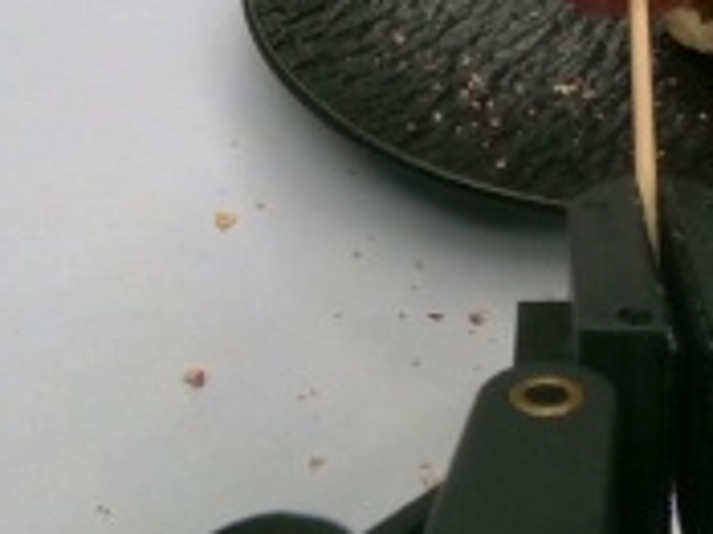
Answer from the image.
Question: Please report the distance between the lens and the point at x=478, y=144. Reply in plain English.
Answer: Depth: 20.0 cm.

Question: What's the straight distance from the point at x=217, y=368 over to the point at x=177, y=271? Reply in plain English.
Answer: The distance is about 2.9 cm.

Question: What's the straight distance from the point at x=478, y=144 over to the point at x=425, y=50? Reply in plain English.
Answer: Looks like 4.4 cm.

Question: Could you estimate how far the point at x=584, y=401 is from the camera? Reply in plain English.
Answer: The point at x=584, y=401 sits about 7.0 cm away.

Question: I'd like the distance from the camera to the point at x=425, y=50. Reply in plain English.
Answer: Around 23.2 cm.

Question: Where along the depth axis is the point at x=67, y=205, counting from the camera? Reply in plain English.
Answer: About 22.5 cm from the camera.

Question: What's the depth to the point at x=250, y=389? Reply in plain English.
Answer: Around 18.8 cm.

